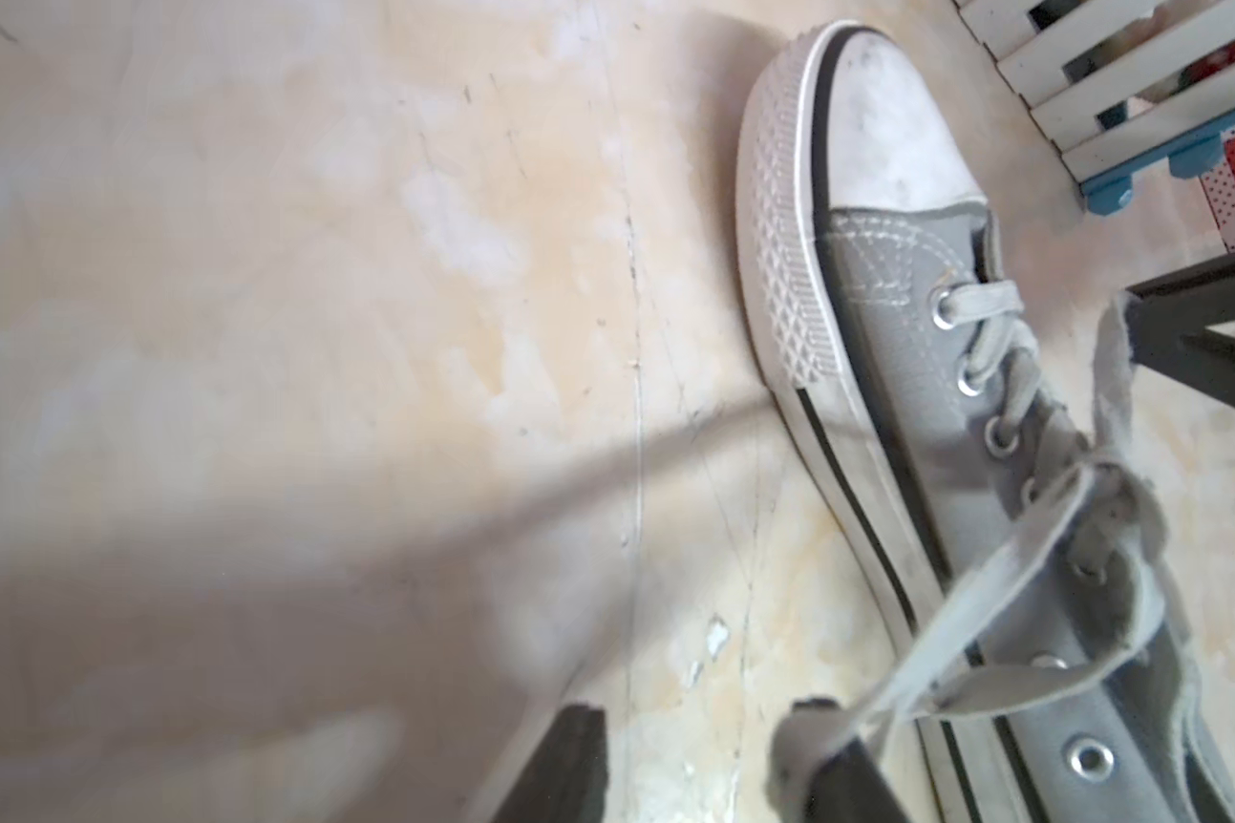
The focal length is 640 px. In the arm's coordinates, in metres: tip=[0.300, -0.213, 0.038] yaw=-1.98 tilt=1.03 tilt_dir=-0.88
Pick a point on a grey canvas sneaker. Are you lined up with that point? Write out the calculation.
Grey canvas sneaker: at (1112, 786)
Spot straight below the gripper: (599, 727)
Gap right in the image ≈ 0.100 m
Gap up in the image ≈ -0.013 m
Image right, in the arm's axes = (cos(yaw), sin(yaw)) = (cos(-1.98), sin(-1.98)) = (-0.398, -0.917)
Image up, in the arm's axes = (-sin(yaw), cos(yaw)) = (0.917, -0.398)
Move = gap right × image right + gap up × image up = 0.100 × (-0.398, -0.917) + (-0.013) × (0.917, -0.398) = (-0.052, -0.087) m
New position = tip + move = (0.300, -0.213) + (-0.052, -0.087) = (0.248, -0.300) m
Distance to move = √((-0.052)² + (-0.087)²) = 0.101 m
Lined up (within 0.02 m)? 0.101 ≥ 0.02, so no
